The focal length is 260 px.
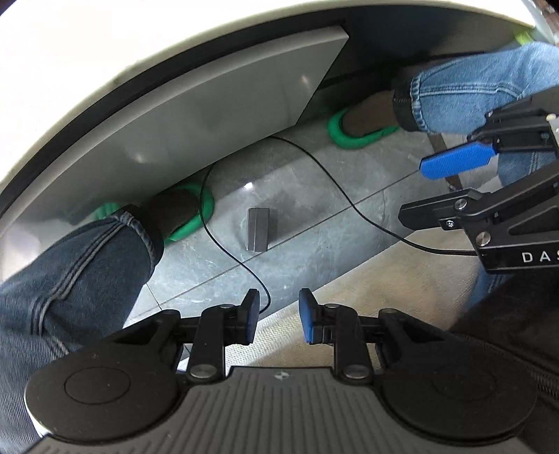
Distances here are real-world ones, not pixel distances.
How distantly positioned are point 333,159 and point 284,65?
344mm

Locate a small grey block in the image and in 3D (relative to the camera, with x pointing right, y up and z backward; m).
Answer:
(257, 229), at (-0.043, 0.008, -0.490)

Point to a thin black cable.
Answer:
[322, 167]

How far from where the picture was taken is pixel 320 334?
0.10 m

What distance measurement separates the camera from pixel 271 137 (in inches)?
19.66

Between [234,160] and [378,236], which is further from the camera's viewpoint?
[378,236]

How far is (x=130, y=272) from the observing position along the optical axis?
260 mm

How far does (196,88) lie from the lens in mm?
169

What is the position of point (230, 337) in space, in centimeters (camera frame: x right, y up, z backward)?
(-2.0, -4.1, -9.5)

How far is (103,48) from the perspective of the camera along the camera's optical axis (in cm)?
9.2

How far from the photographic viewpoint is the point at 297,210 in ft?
1.74

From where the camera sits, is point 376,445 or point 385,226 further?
point 385,226

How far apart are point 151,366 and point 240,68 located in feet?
0.66

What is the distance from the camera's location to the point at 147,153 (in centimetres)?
23.3

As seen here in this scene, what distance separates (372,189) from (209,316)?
0.52m

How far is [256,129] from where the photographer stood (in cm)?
37.8

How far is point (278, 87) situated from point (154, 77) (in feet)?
0.53

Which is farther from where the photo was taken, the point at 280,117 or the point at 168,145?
the point at 280,117

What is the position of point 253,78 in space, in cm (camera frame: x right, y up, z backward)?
(-2.4, 13.6, -20.0)
